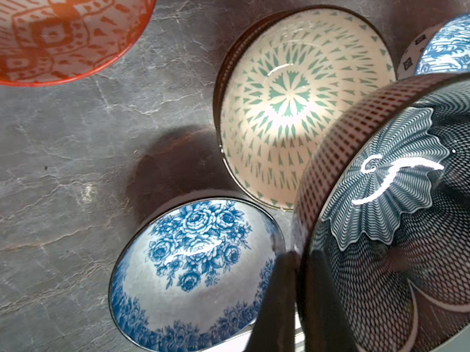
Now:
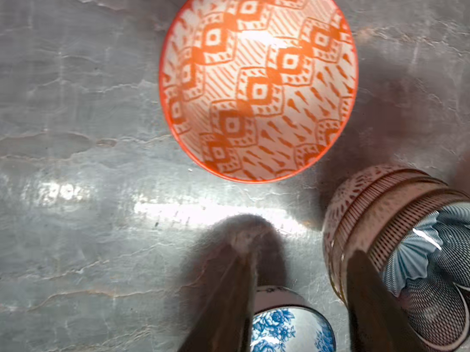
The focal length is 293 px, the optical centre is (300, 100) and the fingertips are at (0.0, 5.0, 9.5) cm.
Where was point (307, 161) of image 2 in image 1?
[130, 38]
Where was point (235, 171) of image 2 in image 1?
[37, 75]
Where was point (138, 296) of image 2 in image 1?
[68, 238]
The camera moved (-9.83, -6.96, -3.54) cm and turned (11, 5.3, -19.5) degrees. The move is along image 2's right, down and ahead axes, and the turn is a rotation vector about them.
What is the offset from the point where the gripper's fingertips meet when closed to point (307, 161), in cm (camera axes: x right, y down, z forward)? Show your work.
Match in image 1: (130, 38)
Lens distortion: small
Corrected for the turn = (130, 38) rotated by (-11, -5.3, 19.5) degrees = (122, 34)
Shift in x = 122 - 307 = -185 px
Pixels from centre = 122 - 300 = -178 px
Depth = (focal length * move right - pixels from centre * move ahead) / shift = (293 * (-9.83) - (-178) * (-3.54)) / (-185) = (-2880.19 - 630.12) / (-185) = -3510.31 / (-185) = 19.0 cm
Right of the camera ~ 0.5 cm
Down from the camera ~ 3.7 cm
From the fingertips = (right, down, depth) - fingertips = (0.5, 3.7, 19.0) - (0.0, 5.0, 9.5) = (0.5, -1.3, 9.5) cm
Would the fingertips close on that exact spot? no
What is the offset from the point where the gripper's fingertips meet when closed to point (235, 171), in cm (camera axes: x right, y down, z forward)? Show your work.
Match in image 1: (37, 75)
Lens distortion: small
Corrected for the turn = (37, 75) rotated by (-11, -5.3, 19.5) degrees = (9, 34)
Shift in x = 9 - 235 = -226 px
Pixels from centre = 9 - 300 = -291 px
Depth = (focal length * move right - pixels from centre * move ahead) / shift = (293 * (-9.83) - (-291) * (-3.54)) / (-226) = (-2880.19 - 1030.14) / (-226) = -3910.33 / (-226) = 17.3 cm
Right of the camera ~ -3.8 cm
Down from the camera ~ 3.9 cm
From the fingertips = (right, down, depth) - fingertips = (-3.8, 3.9, 17.3) - (0.0, 5.0, 9.5) = (-3.8, -1.1, 7.8) cm
Would the fingertips close on that exact spot? no
